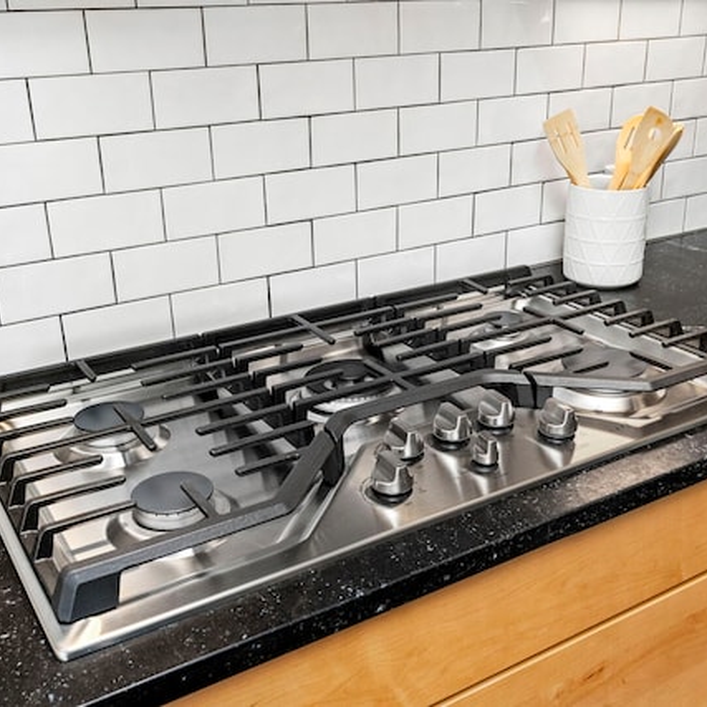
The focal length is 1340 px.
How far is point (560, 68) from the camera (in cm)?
215.9
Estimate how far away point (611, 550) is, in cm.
159.7
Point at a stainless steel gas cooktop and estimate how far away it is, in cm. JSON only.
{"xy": [318, 434], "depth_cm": 156.8}
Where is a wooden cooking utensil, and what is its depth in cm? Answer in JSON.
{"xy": [648, 144], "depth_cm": 207.2}
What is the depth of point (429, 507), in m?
1.51
